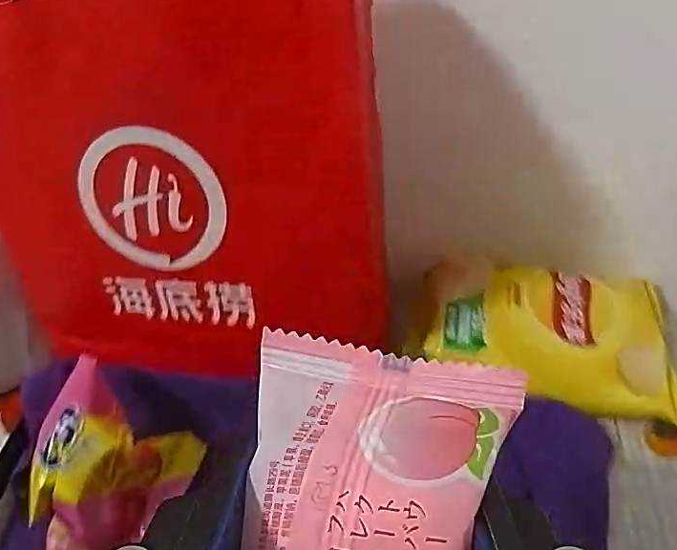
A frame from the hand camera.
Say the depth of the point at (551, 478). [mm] Looks like 284 millimeters.
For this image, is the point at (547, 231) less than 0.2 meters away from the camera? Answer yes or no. no
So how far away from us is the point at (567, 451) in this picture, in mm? Roughly 289 millimeters from the viewpoint.
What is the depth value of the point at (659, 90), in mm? Around 329 millimeters.
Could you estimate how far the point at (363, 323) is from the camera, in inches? About 12.2 inches.
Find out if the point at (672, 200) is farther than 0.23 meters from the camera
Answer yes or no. yes
